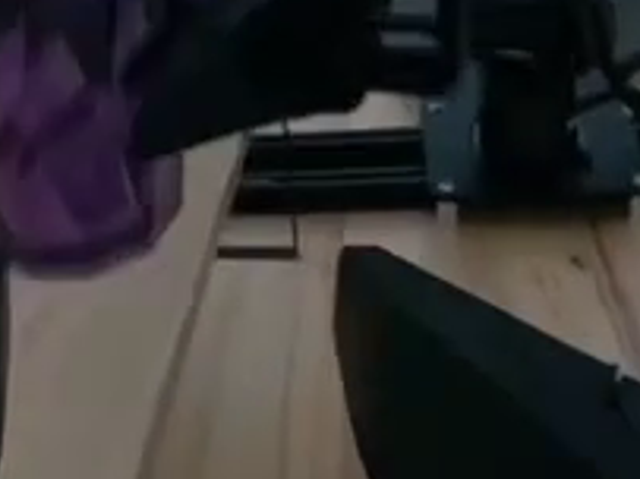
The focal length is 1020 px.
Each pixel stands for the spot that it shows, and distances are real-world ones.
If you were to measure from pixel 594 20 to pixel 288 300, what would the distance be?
23.3 centimetres

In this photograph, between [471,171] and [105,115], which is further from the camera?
[471,171]

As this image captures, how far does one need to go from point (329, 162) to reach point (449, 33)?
1.324 ft

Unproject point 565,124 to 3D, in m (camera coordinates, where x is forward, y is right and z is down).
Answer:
(0.631, 0.138, -0.069)

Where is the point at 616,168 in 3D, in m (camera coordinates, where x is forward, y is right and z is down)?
(0.630, 0.164, -0.043)

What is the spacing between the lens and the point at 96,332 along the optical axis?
0.34 metres

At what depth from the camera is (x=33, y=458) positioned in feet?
0.98

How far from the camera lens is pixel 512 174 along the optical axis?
635mm

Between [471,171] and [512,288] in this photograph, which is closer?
[512,288]

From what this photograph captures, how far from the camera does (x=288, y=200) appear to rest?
66.4cm

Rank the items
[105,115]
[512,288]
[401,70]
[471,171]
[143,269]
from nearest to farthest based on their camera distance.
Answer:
1. [105,115]
2. [401,70]
3. [143,269]
4. [512,288]
5. [471,171]

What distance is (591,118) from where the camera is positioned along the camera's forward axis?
0.66 metres

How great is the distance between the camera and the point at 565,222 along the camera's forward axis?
24.95 inches

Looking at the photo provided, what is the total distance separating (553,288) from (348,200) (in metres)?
0.14

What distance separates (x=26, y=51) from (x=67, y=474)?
149mm

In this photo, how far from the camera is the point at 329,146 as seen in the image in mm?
691

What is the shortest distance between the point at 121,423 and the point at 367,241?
0.34 meters

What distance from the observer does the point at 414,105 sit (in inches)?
28.60

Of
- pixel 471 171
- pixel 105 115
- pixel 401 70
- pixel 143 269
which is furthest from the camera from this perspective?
pixel 471 171

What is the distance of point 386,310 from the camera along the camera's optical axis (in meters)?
0.09

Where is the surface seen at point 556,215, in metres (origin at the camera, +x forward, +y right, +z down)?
(0.640, 0.133, -0.016)

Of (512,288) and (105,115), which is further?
(512,288)

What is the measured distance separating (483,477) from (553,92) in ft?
1.83
